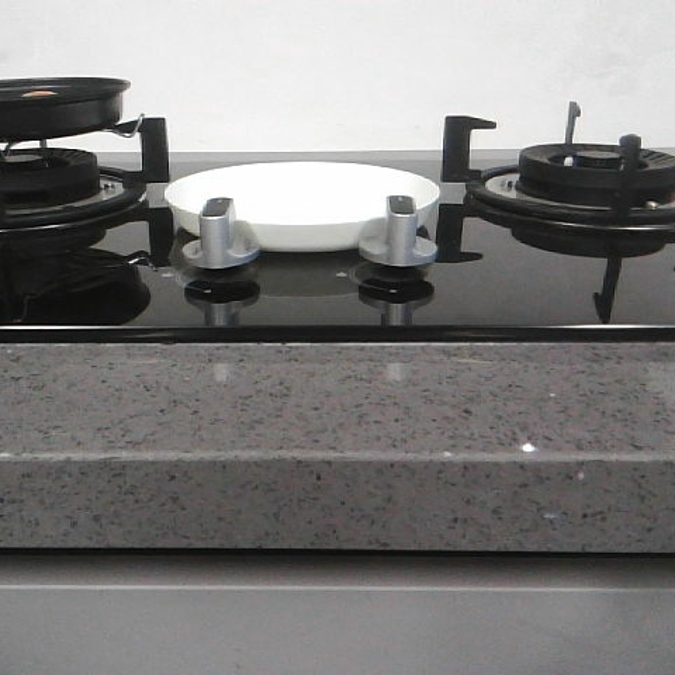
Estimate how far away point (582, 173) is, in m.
0.472
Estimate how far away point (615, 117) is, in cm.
76.8
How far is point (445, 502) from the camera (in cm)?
23.9
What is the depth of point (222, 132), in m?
0.782
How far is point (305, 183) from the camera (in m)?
0.549
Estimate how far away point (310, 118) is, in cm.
77.4
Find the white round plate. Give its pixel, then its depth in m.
(352, 194), 0.537 m
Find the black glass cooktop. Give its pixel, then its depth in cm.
(266, 248), 39.7 cm
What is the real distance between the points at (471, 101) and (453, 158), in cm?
27.4
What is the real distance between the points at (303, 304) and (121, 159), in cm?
27.4
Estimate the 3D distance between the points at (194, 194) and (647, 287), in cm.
60.5
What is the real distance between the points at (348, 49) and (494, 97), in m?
0.170
